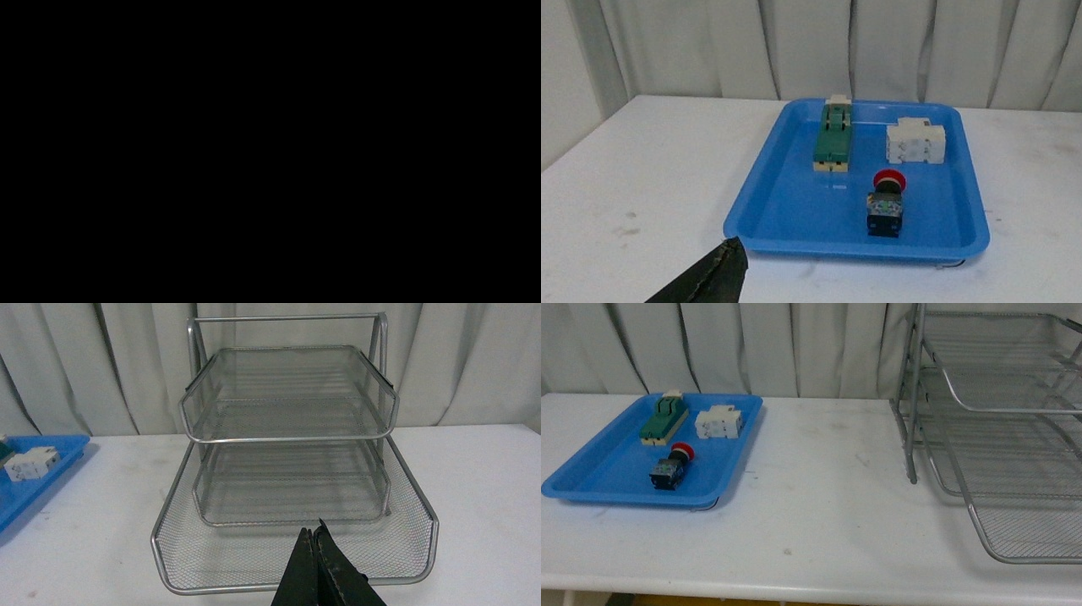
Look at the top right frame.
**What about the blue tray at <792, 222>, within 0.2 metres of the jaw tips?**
no

